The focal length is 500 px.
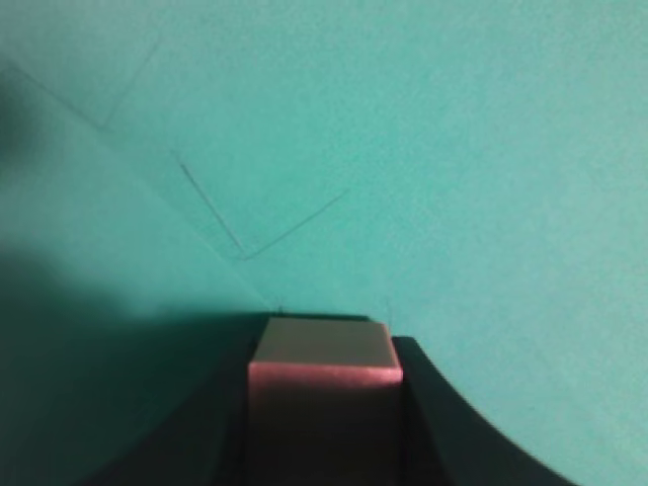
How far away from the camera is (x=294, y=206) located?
0.125 metres

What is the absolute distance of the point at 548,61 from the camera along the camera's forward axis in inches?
4.68

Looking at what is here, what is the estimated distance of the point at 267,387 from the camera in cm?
9.6

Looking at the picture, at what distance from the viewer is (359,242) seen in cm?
12.6

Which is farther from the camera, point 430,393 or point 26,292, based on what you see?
point 26,292

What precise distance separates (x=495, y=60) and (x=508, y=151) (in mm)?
22

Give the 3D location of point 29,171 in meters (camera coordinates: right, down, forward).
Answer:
(-0.073, -0.013, 0.124)

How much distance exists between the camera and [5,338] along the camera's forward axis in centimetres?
12.9

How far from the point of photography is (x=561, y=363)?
13.4 centimetres

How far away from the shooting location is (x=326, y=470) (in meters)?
0.098

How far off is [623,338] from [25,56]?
0.548 ft

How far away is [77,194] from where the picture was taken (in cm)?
12.4

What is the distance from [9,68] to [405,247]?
0.106 meters

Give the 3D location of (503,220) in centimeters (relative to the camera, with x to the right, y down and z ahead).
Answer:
(4.5, -0.1, 12.6)

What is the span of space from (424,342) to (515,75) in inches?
2.77

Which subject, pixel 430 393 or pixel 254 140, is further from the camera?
pixel 254 140

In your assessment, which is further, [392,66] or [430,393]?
[392,66]

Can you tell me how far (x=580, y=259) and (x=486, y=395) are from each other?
5.1cm

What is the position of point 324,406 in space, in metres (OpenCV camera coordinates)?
(0.000, 0.035, 0.097)

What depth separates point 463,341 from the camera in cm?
13.2

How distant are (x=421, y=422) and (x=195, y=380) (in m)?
0.068
